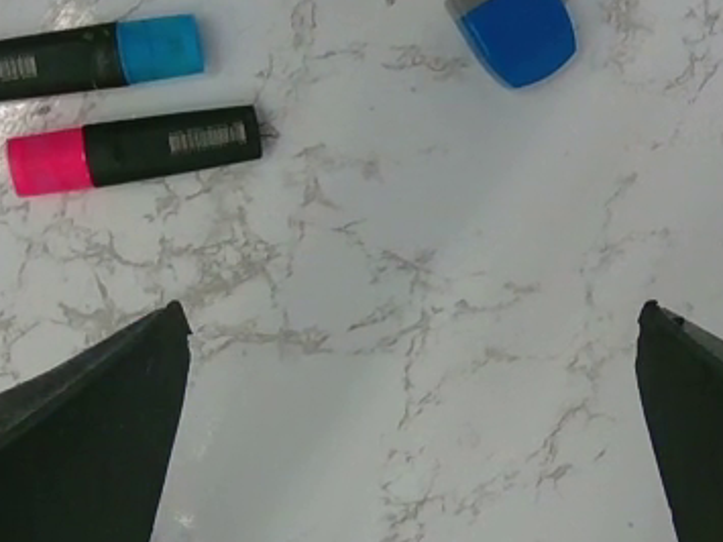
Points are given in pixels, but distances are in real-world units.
distance from point (247, 135) to point (681, 414)?
25.9 cm
Range to point (247, 135)?
34.8 cm
Seen from the camera, which is farther off, point (616, 290) or point (681, 414)?
Point (616, 290)
How far is point (133, 341) from me, looking through this camera?
13.0 cm
Under 7 cm from the camera, point (141, 396)?
No
